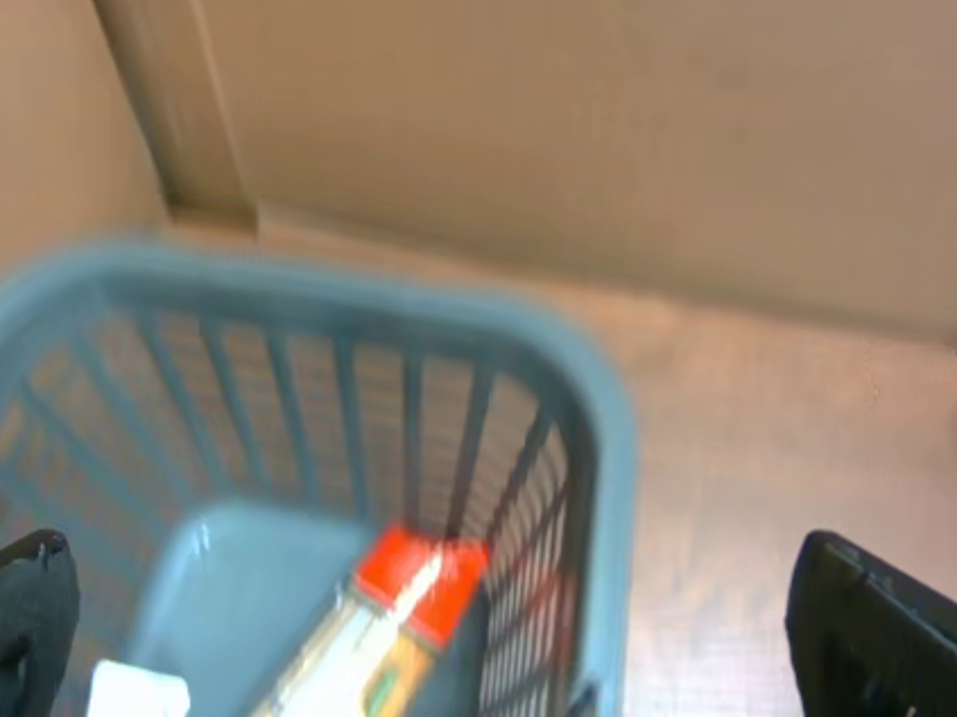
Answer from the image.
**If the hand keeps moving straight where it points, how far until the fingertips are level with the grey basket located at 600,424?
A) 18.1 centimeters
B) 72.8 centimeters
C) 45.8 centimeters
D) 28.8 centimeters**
A)

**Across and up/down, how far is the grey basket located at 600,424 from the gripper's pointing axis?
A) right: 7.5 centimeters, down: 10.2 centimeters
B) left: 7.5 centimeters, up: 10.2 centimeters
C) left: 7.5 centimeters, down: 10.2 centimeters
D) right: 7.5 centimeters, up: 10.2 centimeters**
A)

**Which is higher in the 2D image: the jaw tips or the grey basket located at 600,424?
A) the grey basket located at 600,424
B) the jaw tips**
A)

